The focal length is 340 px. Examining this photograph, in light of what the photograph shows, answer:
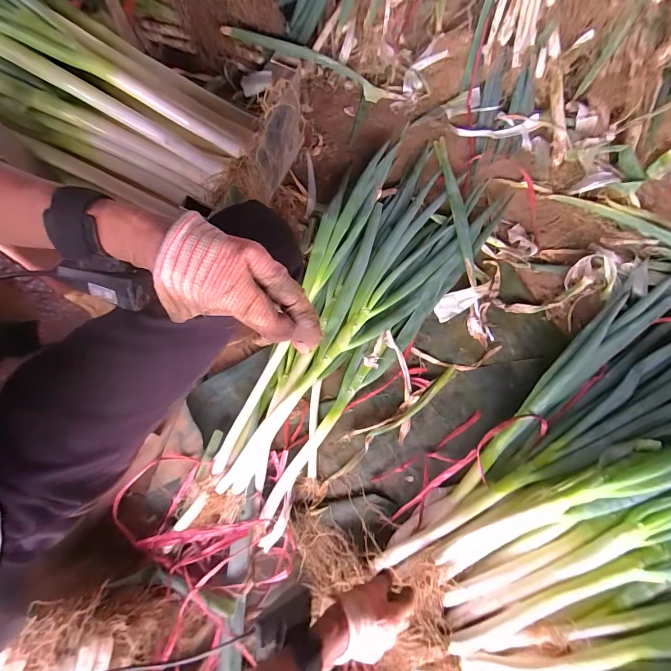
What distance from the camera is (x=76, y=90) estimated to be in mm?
468

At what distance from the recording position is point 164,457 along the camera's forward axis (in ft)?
1.89

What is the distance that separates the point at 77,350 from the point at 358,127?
2.633 ft

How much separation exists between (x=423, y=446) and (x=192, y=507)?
0.42m

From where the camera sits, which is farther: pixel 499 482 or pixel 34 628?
pixel 499 482

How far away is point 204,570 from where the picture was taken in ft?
1.82

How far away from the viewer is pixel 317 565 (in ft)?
1.91

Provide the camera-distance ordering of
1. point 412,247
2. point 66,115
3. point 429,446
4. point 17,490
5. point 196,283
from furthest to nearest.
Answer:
1. point 412,247
2. point 429,446
3. point 66,115
4. point 17,490
5. point 196,283

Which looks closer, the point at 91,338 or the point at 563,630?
the point at 91,338

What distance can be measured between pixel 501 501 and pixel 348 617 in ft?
1.06

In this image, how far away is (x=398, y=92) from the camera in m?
0.86

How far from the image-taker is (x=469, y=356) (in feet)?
2.34

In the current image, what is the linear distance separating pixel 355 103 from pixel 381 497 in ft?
2.89

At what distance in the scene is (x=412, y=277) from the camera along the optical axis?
0.71 metres

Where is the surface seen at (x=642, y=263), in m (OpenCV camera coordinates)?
(0.675, -0.158, 0.757)

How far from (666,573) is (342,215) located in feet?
2.56

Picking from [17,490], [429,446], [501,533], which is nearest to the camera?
[17,490]

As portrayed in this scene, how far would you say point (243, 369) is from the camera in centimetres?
67.7

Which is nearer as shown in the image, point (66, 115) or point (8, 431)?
point (8, 431)

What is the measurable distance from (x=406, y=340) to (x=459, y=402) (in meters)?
0.16

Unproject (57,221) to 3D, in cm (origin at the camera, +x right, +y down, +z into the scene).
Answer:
(-19.1, -7.8, 23.7)

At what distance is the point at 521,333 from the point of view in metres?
0.73

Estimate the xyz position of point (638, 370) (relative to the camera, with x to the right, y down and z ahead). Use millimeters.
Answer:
(581, 68, 659)
